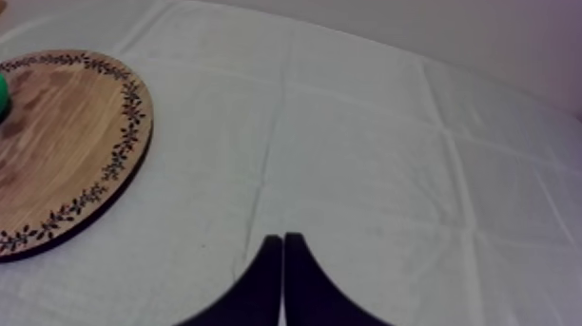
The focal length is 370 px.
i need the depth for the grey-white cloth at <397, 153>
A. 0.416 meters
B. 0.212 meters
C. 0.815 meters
A.
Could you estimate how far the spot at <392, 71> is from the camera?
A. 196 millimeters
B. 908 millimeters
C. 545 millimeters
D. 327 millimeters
C.
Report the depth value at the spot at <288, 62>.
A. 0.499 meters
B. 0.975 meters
A.
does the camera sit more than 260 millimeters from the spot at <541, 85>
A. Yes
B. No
A.
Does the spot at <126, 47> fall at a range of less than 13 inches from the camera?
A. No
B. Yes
A.
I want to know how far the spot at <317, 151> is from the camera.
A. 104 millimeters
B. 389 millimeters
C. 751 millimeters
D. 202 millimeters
B.
